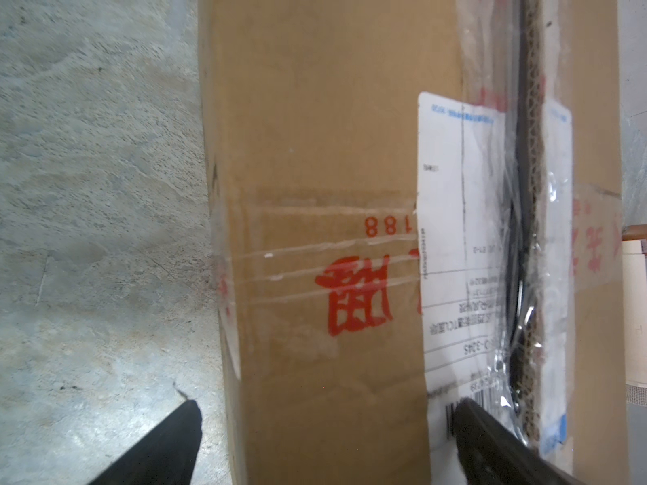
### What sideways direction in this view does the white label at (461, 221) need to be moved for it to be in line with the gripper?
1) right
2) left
2)

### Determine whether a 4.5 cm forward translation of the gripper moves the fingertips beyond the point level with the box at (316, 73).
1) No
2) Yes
2)

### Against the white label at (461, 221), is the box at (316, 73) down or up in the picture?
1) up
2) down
1)

